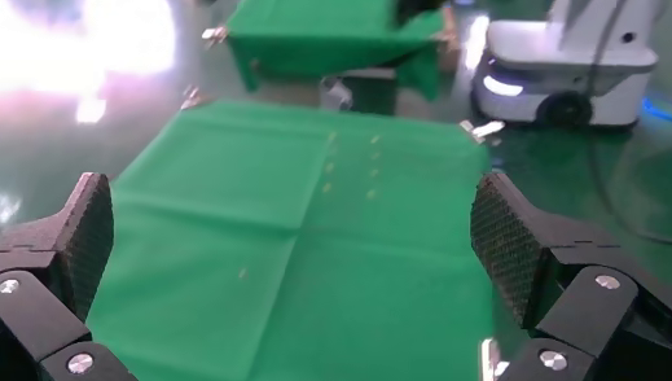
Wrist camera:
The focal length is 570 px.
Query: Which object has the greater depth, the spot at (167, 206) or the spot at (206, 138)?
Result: The spot at (206, 138).
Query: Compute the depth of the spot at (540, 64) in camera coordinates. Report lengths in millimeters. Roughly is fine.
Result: About 1441mm.
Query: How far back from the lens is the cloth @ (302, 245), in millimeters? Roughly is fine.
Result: About 816mm.
